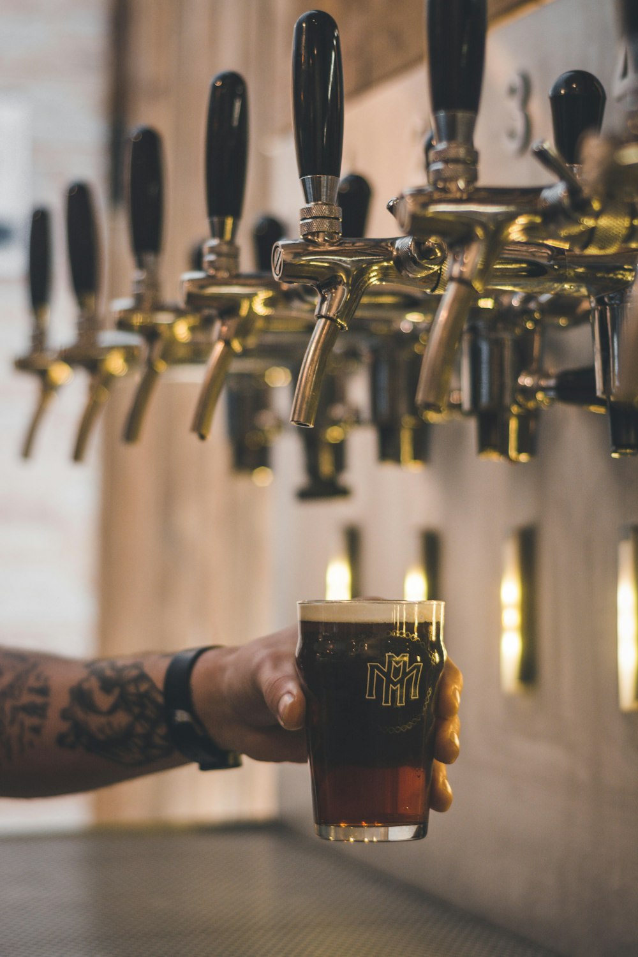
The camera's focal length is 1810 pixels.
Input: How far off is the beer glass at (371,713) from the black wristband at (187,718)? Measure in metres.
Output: ~0.268 m
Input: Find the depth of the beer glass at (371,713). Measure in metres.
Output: ~0.897 m
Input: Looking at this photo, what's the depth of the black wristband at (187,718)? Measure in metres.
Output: ~1.140 m
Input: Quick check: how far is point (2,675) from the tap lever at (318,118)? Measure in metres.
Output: ~0.554 m
